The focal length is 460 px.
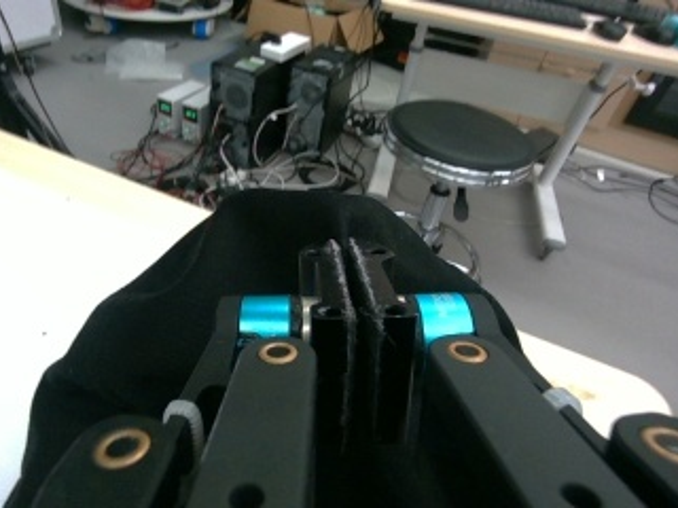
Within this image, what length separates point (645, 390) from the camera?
0.36 metres

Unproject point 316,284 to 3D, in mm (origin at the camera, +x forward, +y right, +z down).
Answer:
(97, -5, 6)

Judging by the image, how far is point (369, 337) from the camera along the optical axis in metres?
0.08

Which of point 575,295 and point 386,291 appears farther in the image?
point 575,295

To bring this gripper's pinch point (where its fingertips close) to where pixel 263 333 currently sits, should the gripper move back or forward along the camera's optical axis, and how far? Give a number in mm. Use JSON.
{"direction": "back", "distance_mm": 31}

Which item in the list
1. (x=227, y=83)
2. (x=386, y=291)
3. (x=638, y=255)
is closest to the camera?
(x=386, y=291)

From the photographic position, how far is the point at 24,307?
281 mm

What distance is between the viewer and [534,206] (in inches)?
69.71

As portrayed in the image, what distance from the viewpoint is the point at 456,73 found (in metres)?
1.59

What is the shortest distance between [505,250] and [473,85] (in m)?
0.57

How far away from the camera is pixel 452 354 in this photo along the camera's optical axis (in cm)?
7.2

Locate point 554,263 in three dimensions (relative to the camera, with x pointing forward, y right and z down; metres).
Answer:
(1.534, 0.680, 0.031)

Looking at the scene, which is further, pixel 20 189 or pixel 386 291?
pixel 20 189

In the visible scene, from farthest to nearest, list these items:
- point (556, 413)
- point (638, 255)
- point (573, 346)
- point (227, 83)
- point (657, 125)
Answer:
point (657, 125) > point (638, 255) > point (227, 83) > point (573, 346) > point (556, 413)

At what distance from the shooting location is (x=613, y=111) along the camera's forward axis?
2.17 m

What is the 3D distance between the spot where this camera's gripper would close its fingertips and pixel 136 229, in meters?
0.29

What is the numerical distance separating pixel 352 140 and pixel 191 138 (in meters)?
0.66

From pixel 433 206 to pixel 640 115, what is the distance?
154.7 centimetres

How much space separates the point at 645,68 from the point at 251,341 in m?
1.35

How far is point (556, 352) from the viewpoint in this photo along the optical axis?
37.4 cm

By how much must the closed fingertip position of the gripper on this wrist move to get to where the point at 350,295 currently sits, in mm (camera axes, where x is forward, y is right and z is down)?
(-16, 4, 0)

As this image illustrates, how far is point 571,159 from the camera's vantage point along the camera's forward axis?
6.993ft

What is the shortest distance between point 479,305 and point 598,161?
2.39m

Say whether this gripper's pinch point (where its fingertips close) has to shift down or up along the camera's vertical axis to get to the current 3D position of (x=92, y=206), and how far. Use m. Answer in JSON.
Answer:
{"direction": "up", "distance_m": 0.048}

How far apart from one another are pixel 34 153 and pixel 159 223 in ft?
0.56

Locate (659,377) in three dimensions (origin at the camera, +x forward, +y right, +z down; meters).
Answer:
(1.251, 0.814, 0.317)
